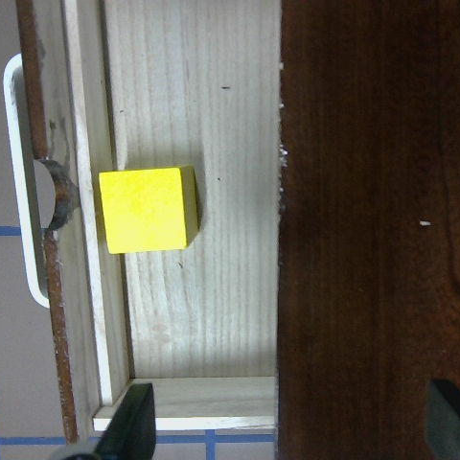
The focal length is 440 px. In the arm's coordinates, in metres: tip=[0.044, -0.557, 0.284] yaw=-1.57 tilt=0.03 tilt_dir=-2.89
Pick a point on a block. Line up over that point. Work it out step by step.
Block: pixel (149, 203)
Where the gripper would land: (275, 316)
Error right in the image ≈ -0.073 m
Error up in the image ≈ 0.059 m
Image right, in the arm's axes = (cos(yaw), sin(yaw)) = (cos(-1.57), sin(-1.57)) = (0.001, -1.000)
Image up, in the arm's axes = (-sin(yaw), cos(yaw)) = (1.000, 0.001)
Move = error right × image right + error up × image up = -0.073 × (0.001, -1.000) + 0.059 × (1.000, 0.001) = (0.059, 0.073) m
Target = tip + move = (0.044, -0.557) + (0.059, 0.073) = (0.103, -0.484) m
Length of the move = √(0.059² + 0.073²) = 0.094 m
Already lined up (within 0.02 m)? 0.094 ≥ 0.02, so no
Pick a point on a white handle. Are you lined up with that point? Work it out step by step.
White handle: pixel (16, 110)
Where the gripper would land: (275, 316)
Error right in the image ≈ -0.156 m
Error up in the image ≈ 0.118 m
Image right, in the arm's axes = (cos(yaw), sin(yaw)) = (cos(-1.57), sin(-1.57)) = (0.001, -1.000)
Image up, in the arm's axes = (-sin(yaw), cos(yaw)) = (1.000, 0.001)
Move = error right × image right + error up × image up = -0.156 × (0.001, -1.000) + 0.118 × (1.000, 0.001) = (0.118, 0.156) m
Target = tip + move = (0.044, -0.557) + (0.118, 0.156) = (0.162, -0.401) m
Length of the move = √(0.118² + 0.156²) = 0.196 m
Lined up (within 0.02 m)? 0.196 ≥ 0.02, so no
